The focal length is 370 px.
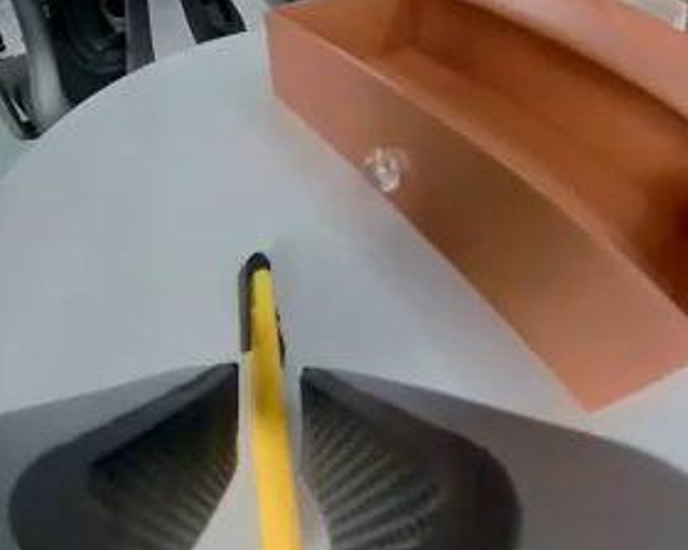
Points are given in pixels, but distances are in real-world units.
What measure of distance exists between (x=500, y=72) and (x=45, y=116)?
0.670m

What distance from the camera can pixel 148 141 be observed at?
0.629 feet

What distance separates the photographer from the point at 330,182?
0.187m

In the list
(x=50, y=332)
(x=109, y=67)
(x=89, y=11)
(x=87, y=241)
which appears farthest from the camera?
(x=109, y=67)

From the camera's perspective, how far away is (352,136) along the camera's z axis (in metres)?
0.180

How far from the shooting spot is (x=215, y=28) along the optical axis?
0.606 meters

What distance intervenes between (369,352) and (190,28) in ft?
2.133

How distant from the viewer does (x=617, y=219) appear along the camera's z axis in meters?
0.178

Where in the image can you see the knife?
(254, 313)

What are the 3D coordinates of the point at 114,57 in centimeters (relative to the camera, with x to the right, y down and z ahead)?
(-39.0, -36.3, 48.0)

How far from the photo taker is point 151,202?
0.169 metres

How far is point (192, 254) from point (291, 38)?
0.414 ft

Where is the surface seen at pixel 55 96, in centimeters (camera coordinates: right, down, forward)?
(-47.4, -27.9, 44.5)

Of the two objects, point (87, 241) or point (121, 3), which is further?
point (121, 3)

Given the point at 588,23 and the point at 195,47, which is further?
the point at 195,47

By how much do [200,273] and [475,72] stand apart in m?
0.223

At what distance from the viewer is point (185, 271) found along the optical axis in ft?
0.498

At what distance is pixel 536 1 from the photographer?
184 mm
